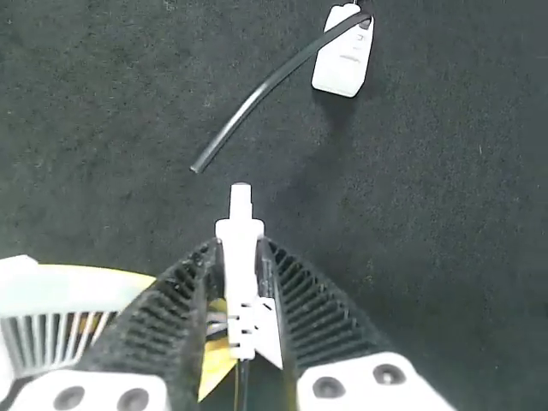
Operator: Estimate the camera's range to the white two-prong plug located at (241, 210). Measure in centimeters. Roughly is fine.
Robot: 13 cm or so.
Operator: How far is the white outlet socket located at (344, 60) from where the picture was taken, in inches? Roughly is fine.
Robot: It's about 8 in away.
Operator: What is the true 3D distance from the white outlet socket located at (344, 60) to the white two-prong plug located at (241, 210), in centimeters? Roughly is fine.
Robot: I'd say 12 cm.
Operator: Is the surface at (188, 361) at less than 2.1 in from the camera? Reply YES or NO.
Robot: NO
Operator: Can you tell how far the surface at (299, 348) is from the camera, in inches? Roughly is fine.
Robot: I'd estimate 3 in.
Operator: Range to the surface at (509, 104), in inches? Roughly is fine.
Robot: 10 in or so.
